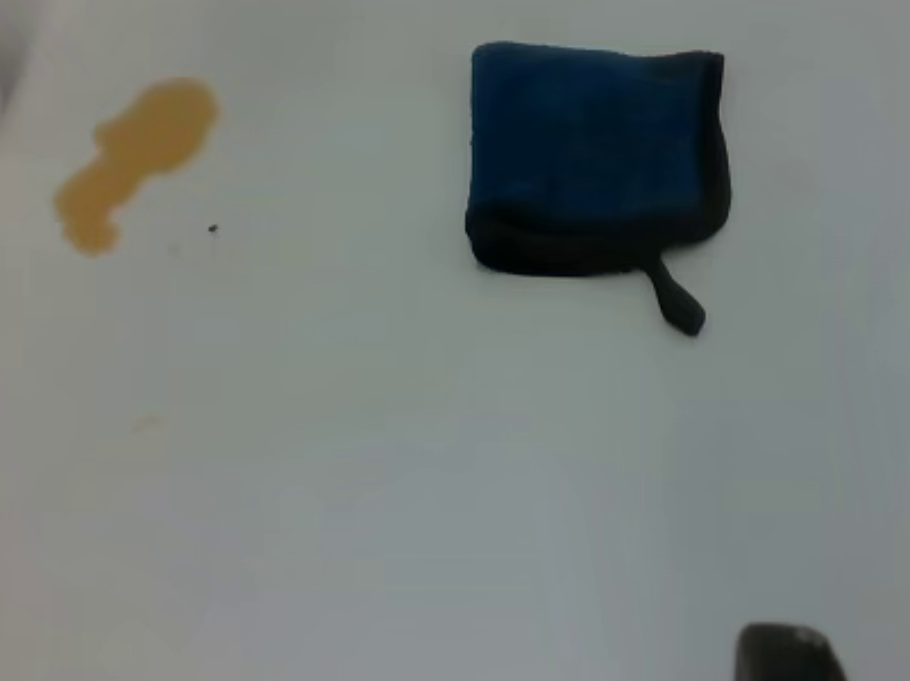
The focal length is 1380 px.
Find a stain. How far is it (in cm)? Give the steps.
Location: (159, 132)
Opposite edges: (64, 231), (198, 83)
Span in the image = √((198 - 64)² + (231 - 83)²) = 200 px
Actual span ≈ 9.4 cm
Depth = focal length · actual span / span in the image = 1380 · 9.4 / 200 = 64.9 cm
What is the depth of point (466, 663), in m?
0.486
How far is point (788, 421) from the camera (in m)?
0.532
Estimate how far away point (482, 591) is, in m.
0.500
